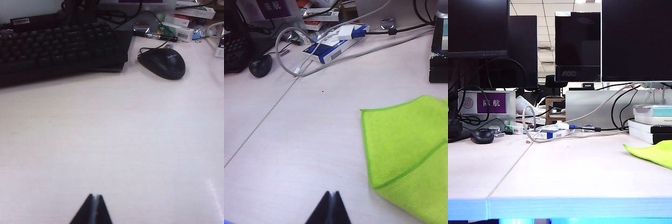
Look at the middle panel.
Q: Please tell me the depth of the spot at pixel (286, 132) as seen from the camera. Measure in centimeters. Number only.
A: 41.5
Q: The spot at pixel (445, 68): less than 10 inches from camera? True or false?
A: False.
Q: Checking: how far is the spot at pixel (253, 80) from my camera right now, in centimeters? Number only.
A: 62.3
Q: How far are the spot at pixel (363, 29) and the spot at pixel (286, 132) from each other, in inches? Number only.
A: 15.1
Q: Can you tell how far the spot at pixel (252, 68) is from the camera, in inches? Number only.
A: 24.4
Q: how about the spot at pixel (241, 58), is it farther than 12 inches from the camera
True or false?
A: True.
